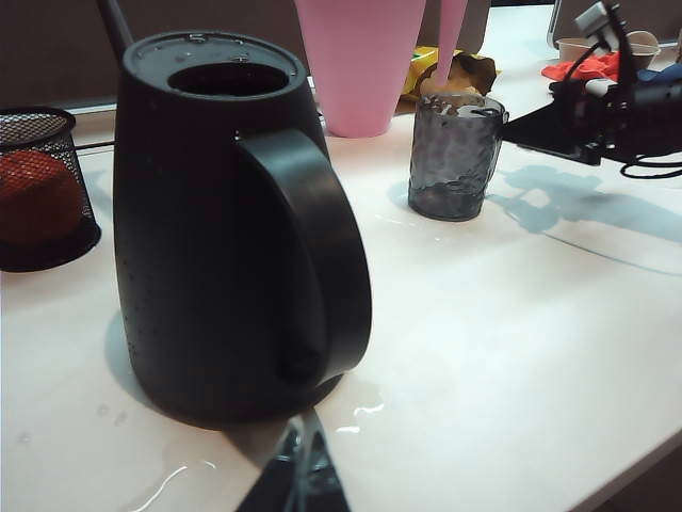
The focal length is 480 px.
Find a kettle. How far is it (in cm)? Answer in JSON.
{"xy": [218, 229], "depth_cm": 20.5}
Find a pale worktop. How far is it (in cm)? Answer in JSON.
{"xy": [510, 352], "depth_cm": 31.3}
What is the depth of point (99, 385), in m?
0.28
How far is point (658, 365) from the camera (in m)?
0.31
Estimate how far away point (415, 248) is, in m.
0.41
